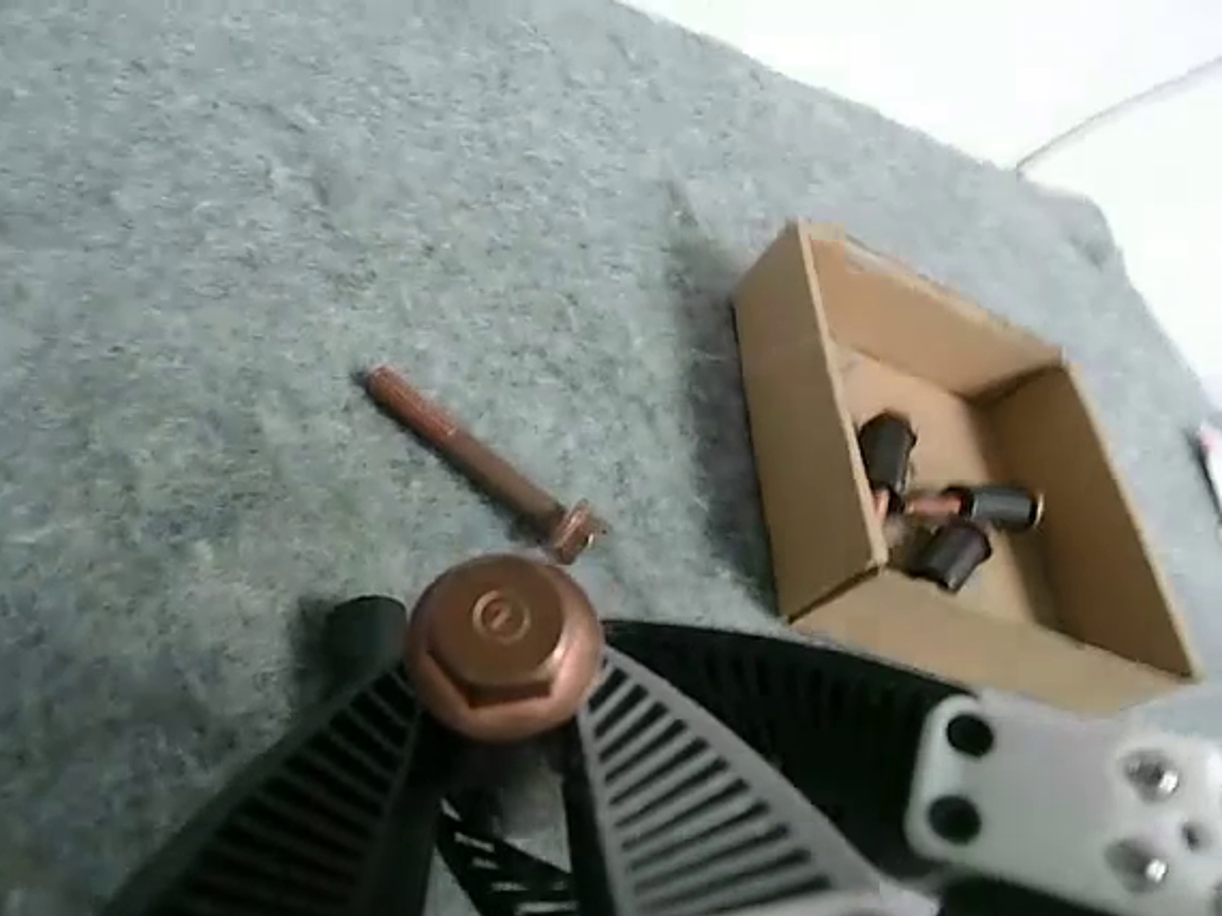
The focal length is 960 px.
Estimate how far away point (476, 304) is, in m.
0.295
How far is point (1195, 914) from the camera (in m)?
0.094
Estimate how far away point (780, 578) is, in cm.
29.4
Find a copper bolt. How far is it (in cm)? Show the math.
Pixel: (568, 529)
Opposite edges: (382, 367), (587, 545)
Apparent span = sqrt((587 - 382)^2 + (545 - 367)^2) = 271 px
Physical span ≈ 7.2 cm
Depth = focal length * physical span / apparent span = 960 * 7.2 / 271 = 25.5 cm
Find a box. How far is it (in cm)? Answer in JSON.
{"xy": [1086, 578], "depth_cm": 36.2}
